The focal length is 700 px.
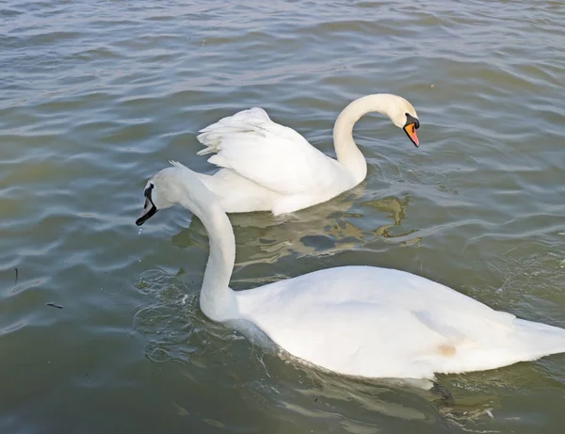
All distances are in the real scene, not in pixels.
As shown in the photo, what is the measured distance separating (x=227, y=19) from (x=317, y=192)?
594cm

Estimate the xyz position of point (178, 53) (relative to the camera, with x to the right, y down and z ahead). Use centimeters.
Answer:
(-144, -226, 962)

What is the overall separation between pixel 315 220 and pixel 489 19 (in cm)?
666

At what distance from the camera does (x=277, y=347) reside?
4059 millimetres

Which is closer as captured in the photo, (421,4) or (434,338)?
(434,338)

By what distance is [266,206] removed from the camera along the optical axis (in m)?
6.13

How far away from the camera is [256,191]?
6000mm

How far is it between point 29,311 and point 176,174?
4.36ft

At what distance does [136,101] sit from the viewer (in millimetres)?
8023

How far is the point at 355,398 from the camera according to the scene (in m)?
3.83

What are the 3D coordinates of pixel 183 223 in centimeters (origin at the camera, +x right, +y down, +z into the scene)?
(-83, 5, 581)

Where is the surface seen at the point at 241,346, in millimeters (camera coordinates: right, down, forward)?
(-248, 788, 4230)

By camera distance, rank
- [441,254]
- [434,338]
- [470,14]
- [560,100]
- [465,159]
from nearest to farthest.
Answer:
1. [434,338]
2. [441,254]
3. [465,159]
4. [560,100]
5. [470,14]

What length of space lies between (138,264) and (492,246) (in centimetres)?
269

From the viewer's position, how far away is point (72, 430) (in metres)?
3.64

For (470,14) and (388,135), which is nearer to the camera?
(388,135)

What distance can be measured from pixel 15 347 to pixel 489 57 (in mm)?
7486

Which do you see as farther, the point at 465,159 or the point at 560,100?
the point at 560,100

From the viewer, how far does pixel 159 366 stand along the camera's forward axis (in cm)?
409

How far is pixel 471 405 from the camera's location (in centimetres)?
383

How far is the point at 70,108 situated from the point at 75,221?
255 cm

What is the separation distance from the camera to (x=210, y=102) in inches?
320

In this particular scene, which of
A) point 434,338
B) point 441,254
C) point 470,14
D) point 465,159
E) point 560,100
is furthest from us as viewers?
point 470,14
